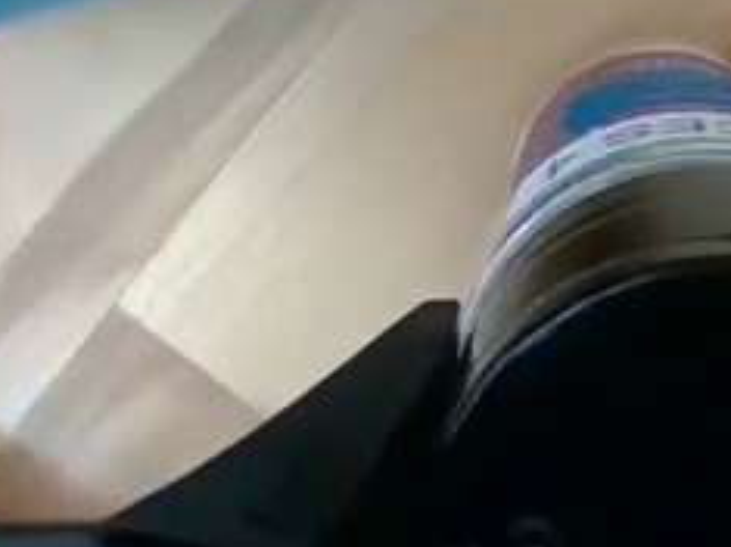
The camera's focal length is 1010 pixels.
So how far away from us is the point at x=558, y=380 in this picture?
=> 2.7 inches
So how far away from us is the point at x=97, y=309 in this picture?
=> 8.4 inches
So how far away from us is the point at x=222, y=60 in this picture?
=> 7.5 inches
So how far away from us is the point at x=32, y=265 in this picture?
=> 8.3 inches
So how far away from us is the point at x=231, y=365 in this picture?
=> 8.3 inches
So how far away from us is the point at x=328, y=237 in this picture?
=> 7.8 inches
